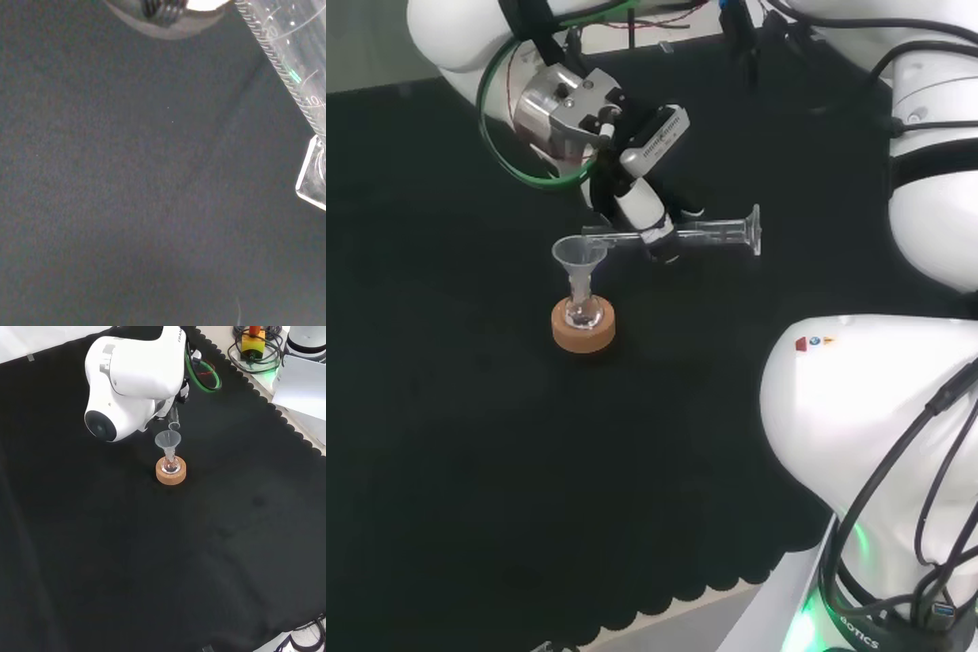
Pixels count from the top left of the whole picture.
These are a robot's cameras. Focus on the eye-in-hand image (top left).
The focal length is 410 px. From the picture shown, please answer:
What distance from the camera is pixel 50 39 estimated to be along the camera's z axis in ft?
0.891

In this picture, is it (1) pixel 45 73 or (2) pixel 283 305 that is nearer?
(1) pixel 45 73

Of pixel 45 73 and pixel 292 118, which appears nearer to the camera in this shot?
pixel 45 73

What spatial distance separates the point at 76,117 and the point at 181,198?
0.118 m

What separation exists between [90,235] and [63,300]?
6.9cm

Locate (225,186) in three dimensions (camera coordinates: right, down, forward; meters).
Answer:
(0.055, 0.020, 0.369)

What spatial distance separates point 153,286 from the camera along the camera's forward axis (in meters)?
0.394

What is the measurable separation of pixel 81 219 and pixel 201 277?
142 mm

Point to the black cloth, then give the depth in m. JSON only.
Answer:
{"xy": [111, 204], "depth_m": 0.340}

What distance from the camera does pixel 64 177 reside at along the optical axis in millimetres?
317

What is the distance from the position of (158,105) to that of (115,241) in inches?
4.92

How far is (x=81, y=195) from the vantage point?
0.328 metres

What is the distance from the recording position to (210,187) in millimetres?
365

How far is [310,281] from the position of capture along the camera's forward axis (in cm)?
46.4

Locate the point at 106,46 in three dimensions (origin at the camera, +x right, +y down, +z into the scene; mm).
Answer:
(-39, -80, 285)

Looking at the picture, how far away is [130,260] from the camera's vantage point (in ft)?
1.219

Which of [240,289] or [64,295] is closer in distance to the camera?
[64,295]

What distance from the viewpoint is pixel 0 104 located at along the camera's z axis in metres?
0.279
